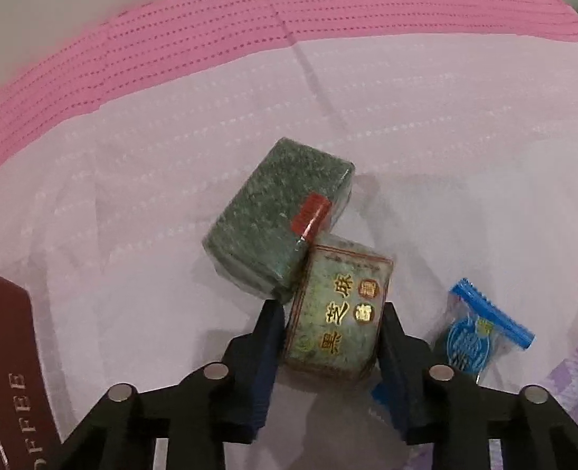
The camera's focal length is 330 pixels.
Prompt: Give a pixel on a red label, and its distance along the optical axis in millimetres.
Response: 312,216, 117 millimeters

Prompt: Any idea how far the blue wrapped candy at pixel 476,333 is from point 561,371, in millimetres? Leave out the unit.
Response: 66

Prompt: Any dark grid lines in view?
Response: No.

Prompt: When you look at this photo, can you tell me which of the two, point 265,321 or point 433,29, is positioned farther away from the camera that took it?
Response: point 433,29

